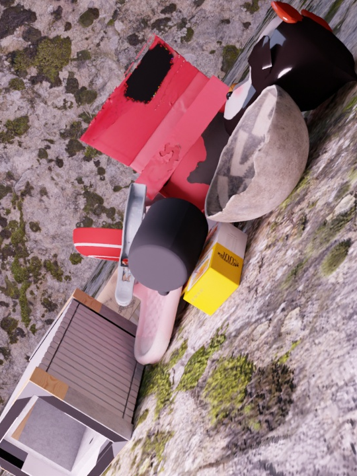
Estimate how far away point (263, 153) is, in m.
0.701
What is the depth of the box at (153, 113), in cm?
104.3
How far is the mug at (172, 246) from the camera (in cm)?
77.5
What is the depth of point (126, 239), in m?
0.804
